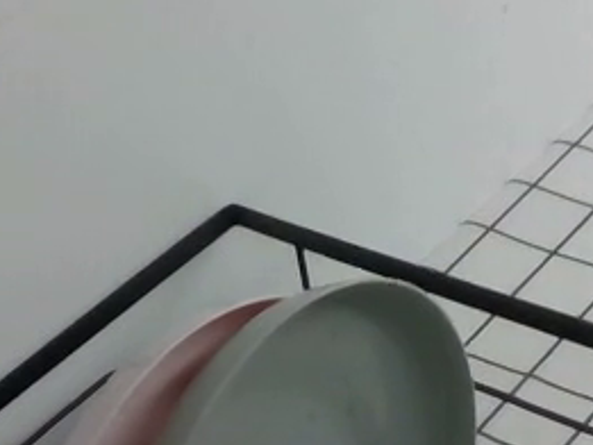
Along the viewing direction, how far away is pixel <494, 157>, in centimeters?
It's about 78.9 centimeters away.
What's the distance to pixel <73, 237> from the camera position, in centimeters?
Maybe 54.3 centimeters.
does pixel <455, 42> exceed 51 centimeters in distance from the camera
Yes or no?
Yes.
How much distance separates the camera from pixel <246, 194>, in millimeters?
Its depth is about 618 millimeters.
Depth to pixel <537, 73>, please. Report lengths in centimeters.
Somewhere near 79.7 centimeters.
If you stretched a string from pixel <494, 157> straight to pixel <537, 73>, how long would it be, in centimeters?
That's roughly 5.3 centimeters.
